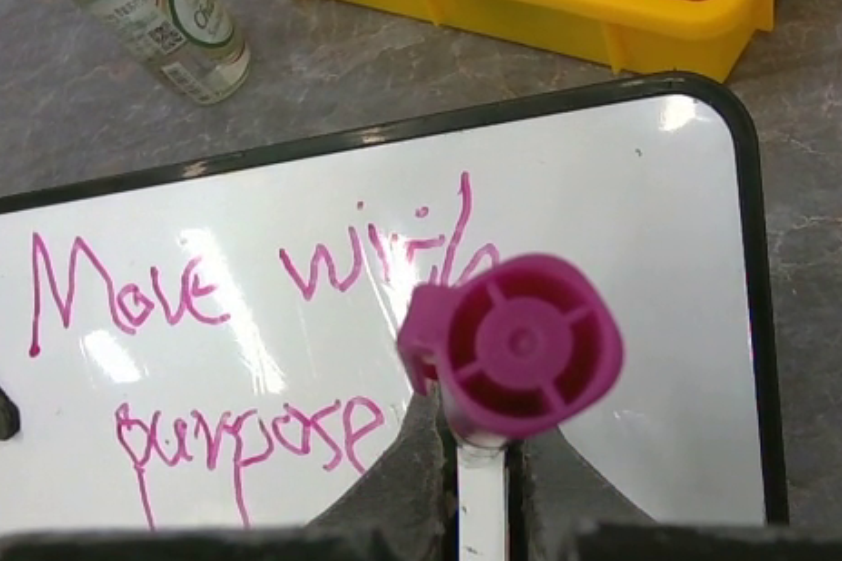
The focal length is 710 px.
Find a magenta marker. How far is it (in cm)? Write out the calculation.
Location: (521, 345)
Endpoints: (488, 271), (536, 433)
Span in pixels = sqrt((536 - 488)^2 + (433 - 271)^2) = 169 px
Physical span: about 1.4 cm
Depth = focal length * physical span / span in pixels = 710 * 1.4 / 169 = 5.9 cm
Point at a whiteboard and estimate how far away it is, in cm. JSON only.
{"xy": [186, 331], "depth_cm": 23.2}
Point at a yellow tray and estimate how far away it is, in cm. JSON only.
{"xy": [626, 28], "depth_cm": 32.6}
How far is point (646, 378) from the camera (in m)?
0.188
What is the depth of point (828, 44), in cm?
33.5
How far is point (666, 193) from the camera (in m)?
0.177
